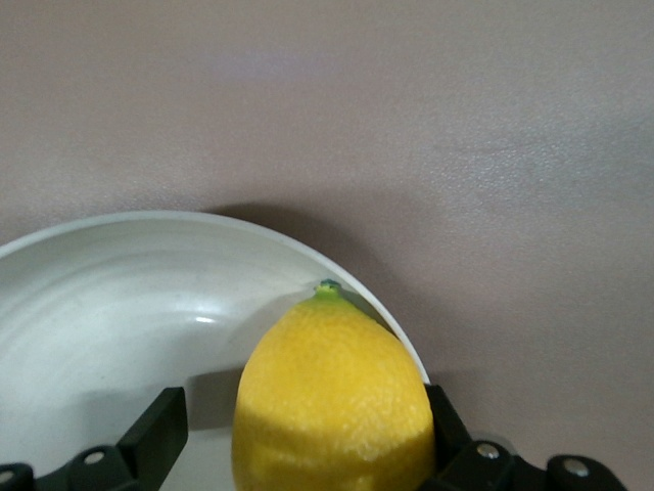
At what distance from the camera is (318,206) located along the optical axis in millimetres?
153

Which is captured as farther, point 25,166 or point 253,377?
point 25,166

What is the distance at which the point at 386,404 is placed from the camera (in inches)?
4.30

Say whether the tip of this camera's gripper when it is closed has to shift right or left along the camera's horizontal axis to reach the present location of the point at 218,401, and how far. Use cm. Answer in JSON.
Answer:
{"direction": "left", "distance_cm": 3.5}

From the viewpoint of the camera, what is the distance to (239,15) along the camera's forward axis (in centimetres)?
14.7

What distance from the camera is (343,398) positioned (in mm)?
107

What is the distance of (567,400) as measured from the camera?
0.509 feet

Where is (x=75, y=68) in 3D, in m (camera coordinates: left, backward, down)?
(0.100, -0.153, -0.070)

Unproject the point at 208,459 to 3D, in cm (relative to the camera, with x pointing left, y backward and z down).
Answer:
(5.0, -16.3, 8.8)

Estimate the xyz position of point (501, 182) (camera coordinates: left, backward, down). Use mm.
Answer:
(-64, -147, -24)

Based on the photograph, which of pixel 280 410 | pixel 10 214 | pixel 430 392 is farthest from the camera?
pixel 10 214

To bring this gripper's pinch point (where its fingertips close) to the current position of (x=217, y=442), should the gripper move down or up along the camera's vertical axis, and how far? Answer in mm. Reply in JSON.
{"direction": "down", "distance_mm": 21}

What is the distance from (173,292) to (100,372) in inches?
1.78

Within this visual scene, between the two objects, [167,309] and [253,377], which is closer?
[253,377]

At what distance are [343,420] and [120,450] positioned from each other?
0.064 meters

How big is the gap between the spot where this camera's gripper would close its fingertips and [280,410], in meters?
0.057

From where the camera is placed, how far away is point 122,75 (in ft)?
0.499

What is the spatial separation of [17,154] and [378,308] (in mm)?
156

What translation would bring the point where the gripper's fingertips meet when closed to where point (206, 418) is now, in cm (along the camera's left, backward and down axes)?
(3.9, 0.2, 1.1)

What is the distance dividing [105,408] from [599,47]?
0.231m

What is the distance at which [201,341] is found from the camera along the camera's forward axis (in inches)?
6.14

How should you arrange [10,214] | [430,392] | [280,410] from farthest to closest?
[10,214], [430,392], [280,410]

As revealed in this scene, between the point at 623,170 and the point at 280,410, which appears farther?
the point at 623,170

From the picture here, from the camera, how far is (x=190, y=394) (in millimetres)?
159

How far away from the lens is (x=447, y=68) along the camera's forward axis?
0.144 metres

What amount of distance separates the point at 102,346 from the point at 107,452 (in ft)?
0.193

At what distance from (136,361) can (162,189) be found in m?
0.069
